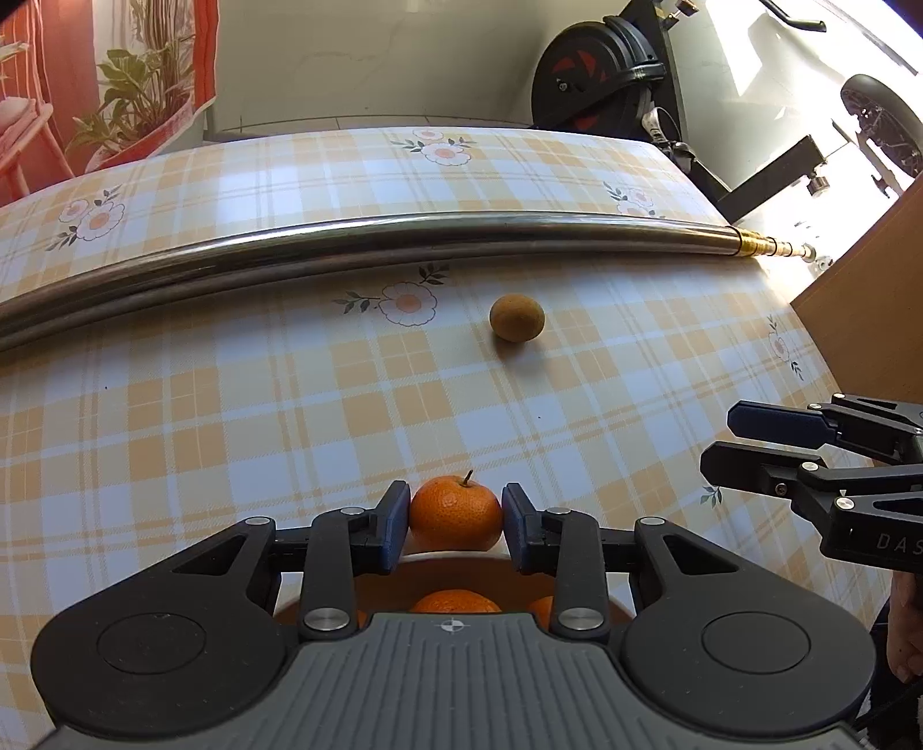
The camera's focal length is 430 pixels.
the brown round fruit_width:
0.030 meters.
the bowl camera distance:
0.139 meters.
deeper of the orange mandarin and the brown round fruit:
The brown round fruit.
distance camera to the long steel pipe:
0.218 meters.
